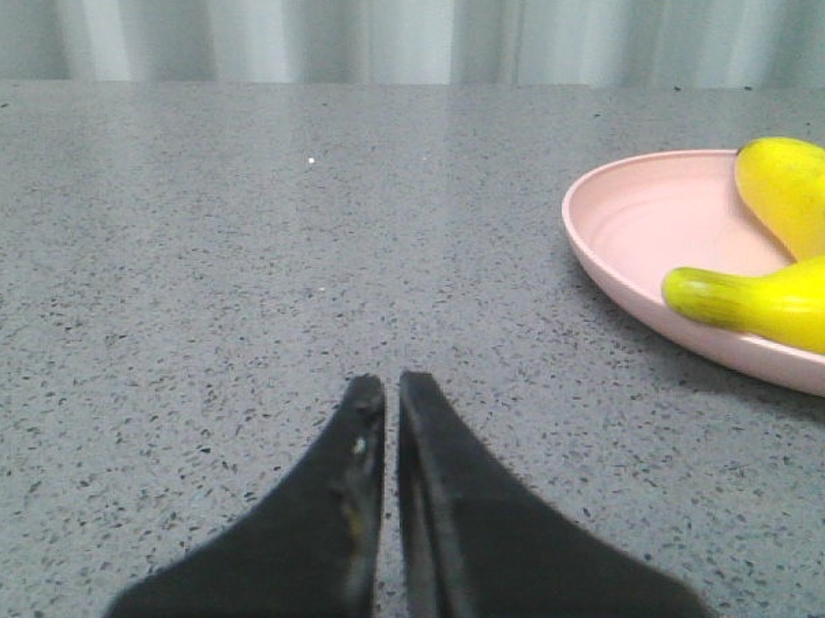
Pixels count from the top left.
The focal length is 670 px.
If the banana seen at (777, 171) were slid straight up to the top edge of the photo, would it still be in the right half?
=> yes
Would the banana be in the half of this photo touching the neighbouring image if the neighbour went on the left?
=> no
